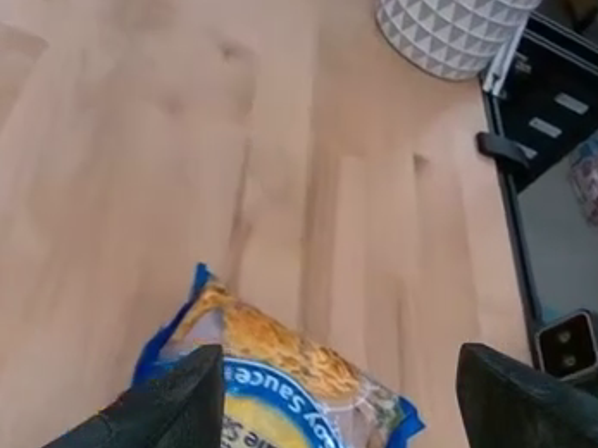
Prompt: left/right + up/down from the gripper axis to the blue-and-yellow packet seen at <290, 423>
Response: Left: 1.2 cm, then down: 8.3 cm.

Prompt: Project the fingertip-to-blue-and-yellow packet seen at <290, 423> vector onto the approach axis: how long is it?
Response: ~10.8 cm.

